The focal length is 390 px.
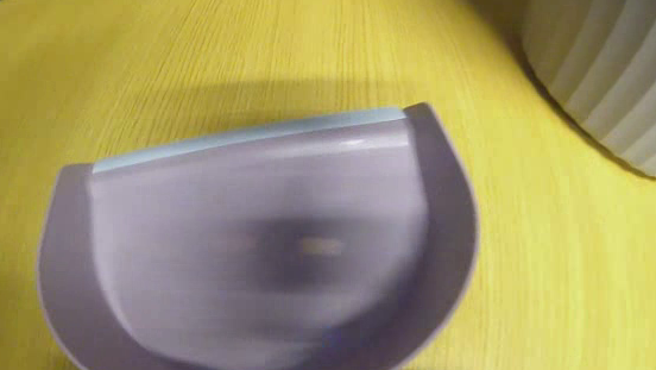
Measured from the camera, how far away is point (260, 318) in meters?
0.140

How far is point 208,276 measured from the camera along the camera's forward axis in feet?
0.481

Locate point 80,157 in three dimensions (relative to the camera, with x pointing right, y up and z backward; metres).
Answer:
(-0.139, 0.022, -0.184)

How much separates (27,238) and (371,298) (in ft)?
0.600

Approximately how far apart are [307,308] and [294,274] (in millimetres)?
17

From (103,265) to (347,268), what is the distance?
0.107 m

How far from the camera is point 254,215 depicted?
0.520 ft

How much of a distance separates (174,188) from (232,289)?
5.8 centimetres

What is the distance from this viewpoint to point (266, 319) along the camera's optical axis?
14.0 cm

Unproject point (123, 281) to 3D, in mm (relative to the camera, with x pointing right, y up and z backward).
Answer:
(-88, -46, -142)

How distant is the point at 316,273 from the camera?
0.492ft

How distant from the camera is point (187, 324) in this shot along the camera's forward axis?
5.37 inches

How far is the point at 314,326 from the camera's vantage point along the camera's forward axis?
5.46 inches

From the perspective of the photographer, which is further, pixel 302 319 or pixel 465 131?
pixel 465 131

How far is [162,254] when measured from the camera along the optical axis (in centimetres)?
14.9

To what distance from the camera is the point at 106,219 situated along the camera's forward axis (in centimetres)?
15.1

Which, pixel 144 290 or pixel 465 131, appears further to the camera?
pixel 465 131

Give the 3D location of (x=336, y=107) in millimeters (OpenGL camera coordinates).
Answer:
(6, 47, -201)

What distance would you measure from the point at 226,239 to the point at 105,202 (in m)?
0.063

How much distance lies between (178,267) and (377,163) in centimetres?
10.1
